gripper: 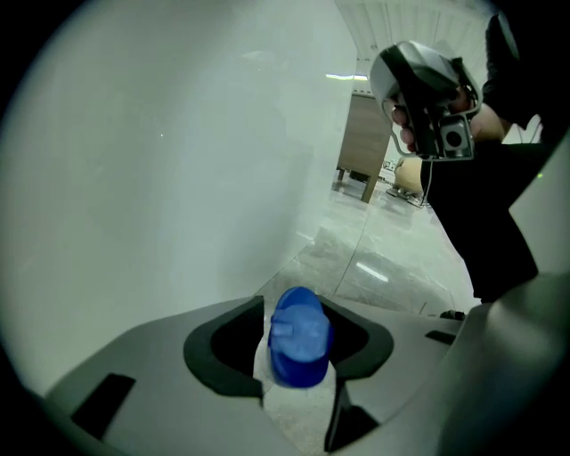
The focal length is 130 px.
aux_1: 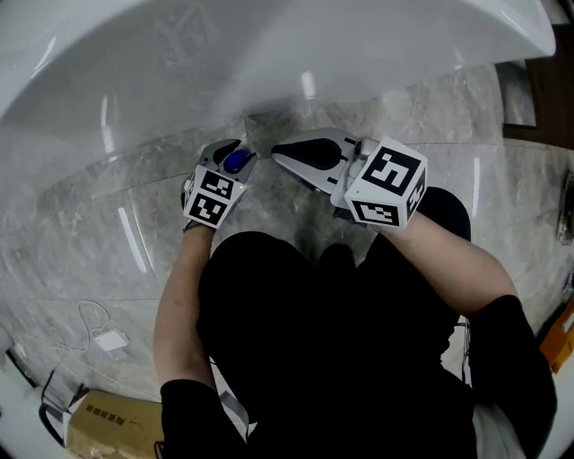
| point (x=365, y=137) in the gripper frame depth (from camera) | 75.2 cm |
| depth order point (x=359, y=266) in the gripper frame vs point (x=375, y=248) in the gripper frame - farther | Point (x=375, y=248) in the gripper frame |
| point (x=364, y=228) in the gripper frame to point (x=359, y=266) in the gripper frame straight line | 27.3 cm |
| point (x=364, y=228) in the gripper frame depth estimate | 56.3 cm |
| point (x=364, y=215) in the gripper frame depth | 70.5 cm |
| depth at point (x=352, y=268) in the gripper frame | 35.1 cm |
